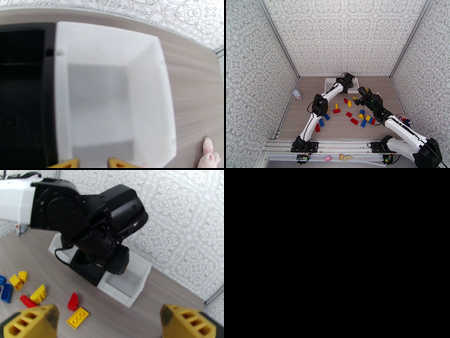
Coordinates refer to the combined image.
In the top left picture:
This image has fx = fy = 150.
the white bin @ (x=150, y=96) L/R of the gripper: Right.
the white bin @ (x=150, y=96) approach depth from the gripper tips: 3.4 inches.
